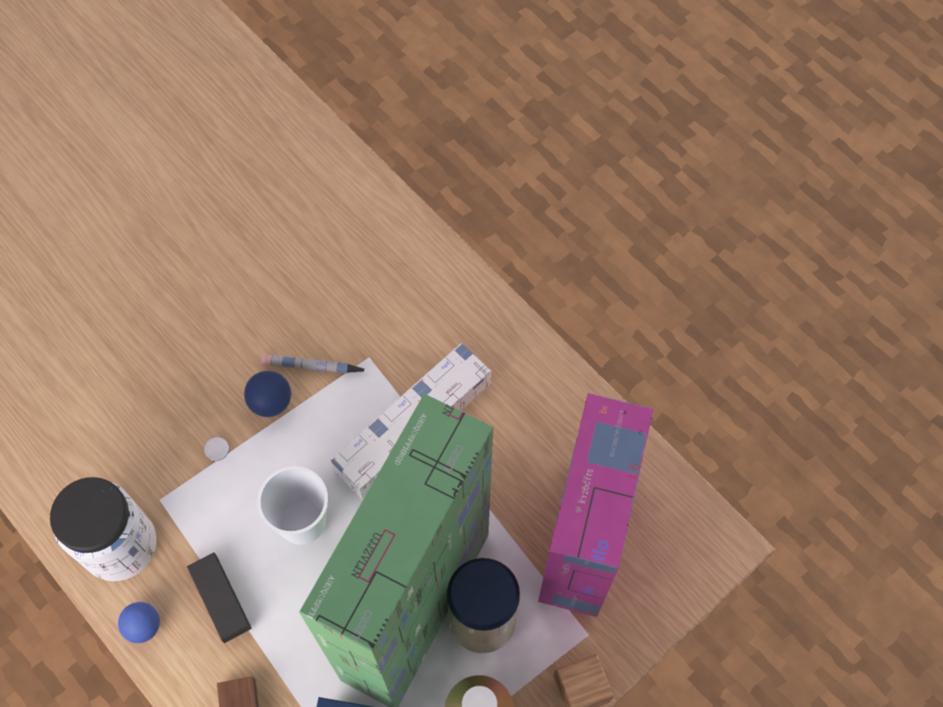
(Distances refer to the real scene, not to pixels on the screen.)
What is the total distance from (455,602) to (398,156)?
1.195m

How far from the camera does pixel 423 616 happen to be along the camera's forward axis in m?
1.087

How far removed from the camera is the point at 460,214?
6.984 ft

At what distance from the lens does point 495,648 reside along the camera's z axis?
121.4 cm

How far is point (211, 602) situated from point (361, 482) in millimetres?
185

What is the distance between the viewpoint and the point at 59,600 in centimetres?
186.9

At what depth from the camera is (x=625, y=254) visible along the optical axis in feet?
6.884

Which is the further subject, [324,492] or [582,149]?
[582,149]

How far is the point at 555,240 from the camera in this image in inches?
83.03

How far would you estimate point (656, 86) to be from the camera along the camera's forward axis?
7.322 ft

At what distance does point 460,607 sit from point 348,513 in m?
0.208

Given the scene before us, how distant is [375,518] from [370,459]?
320mm

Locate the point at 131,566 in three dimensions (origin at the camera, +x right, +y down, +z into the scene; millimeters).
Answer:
(-333, 209, 1232)

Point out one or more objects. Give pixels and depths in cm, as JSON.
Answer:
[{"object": "box", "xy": [596, 505], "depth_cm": 108.2}, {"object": "can", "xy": [482, 605], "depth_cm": 112.6}]

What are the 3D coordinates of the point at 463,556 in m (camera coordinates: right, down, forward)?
(-0.008, 0.188, 1.162)

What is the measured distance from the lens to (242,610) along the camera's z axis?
4.031 ft

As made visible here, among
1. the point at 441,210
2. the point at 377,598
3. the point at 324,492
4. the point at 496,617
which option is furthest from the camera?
the point at 441,210

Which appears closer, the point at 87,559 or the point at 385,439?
the point at 87,559
